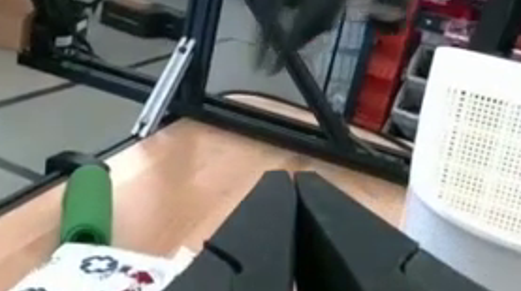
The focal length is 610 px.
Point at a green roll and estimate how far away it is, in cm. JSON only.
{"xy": [85, 228], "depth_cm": 45.4}
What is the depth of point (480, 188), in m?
0.391
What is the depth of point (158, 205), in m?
0.573
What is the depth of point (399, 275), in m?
0.066
